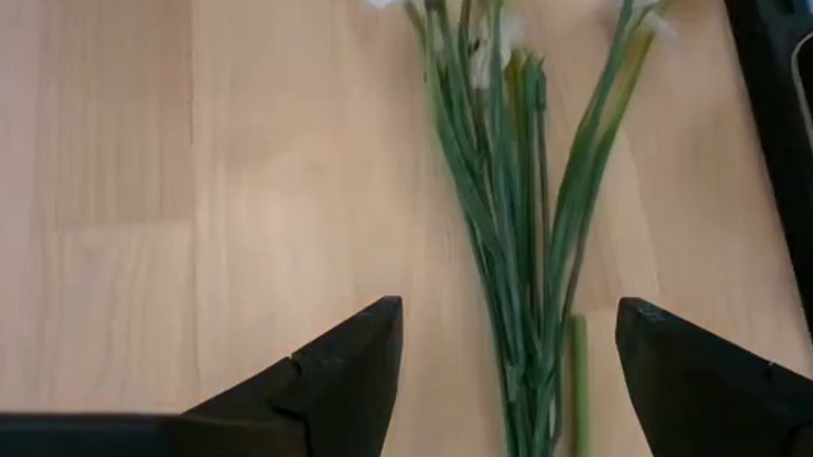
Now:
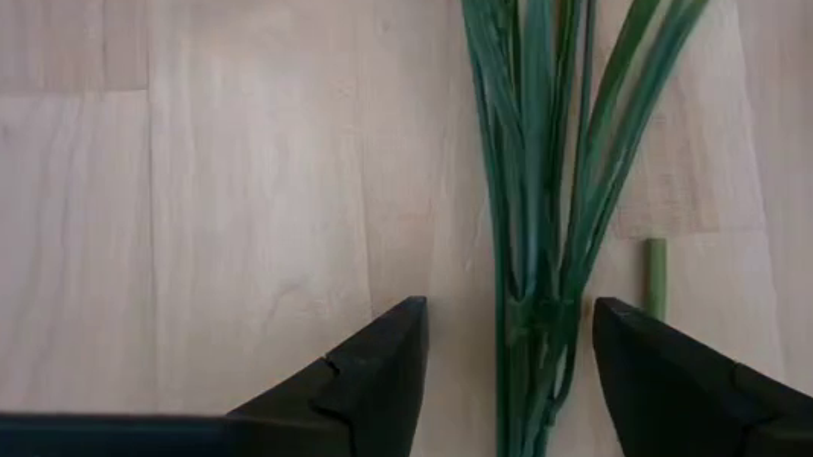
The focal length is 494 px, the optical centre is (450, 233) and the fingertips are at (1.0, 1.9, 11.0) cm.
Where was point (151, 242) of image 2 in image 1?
[195, 333]
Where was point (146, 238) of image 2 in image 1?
[191, 330]
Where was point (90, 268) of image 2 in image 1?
[148, 355]
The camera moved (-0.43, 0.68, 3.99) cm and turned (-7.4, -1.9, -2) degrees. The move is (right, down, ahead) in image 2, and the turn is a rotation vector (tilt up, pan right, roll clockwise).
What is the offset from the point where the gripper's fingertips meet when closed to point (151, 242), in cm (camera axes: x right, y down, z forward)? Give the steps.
Same point in image 1: (195, 333)
Lens distortion: small
Corrected for the turn = (195, 333) rotated by (7.4, 1.9, 2) degrees = (217, 259)
Parallax in x = 217 − 151 = 66 px
Pixels from centre = 217 − 450 = -233 px
Depth = (focal length × move right − pixels from centre × move ahead) / parallax = (494 × (-0.43) − (-233) × 3.99) / 66 = (-212.42 − (-929.67)) / 66 = 717.25 / 66 = 10.9 cm
Right of the camera = (x − centre x) × depth / focal length = (151 − 450) × 10.9 / 494 = -6.6 cm
Down from the camera = (y − centre y) × depth / focal length = (242 − 233) × 10.9 / 494 = 0.2 cm
From the fingertips = (right, down, depth) − fingertips = (-6.6, 0.2, 10.9) − (1.0, 1.9, 11.0) = (-7.6, -1.7, -0.1) cm
Between the fingers? no
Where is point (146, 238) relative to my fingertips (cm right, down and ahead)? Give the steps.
Same point in image 1: (191, 330)
Lens distortion: small
Corrected for the turn = (191, 330) rotated by (7.4, 1.9, 2) degrees = (213, 256)
Parallax in x = 213 − 146 = 67 px
Pixels from centre = 213 − 450 = -237 px
Depth = (focal length × move right − pixels from centre × move ahead) / parallax = (494 × (-0.43) − (-237) × 3.99) / 67 = (-212.42 − (-945.63)) / 67 = 733.21 / 67 = 10.9 cm
Right of the camera = (x − centre x) × depth / focal length = (146 − 450) × 10.9 / 494 = -6.7 cm
Down from the camera = (y − centre y) × depth / focal length = (238 − 233) × 10.9 / 494 = 0.1 cm
From the fingertips = (right, down, depth) − fingertips = (-6.7, 0.1, 10.9) − (1.0, 1.9, 11.0) = (-7.7, -1.8, -0.1) cm
Between the fingers? no
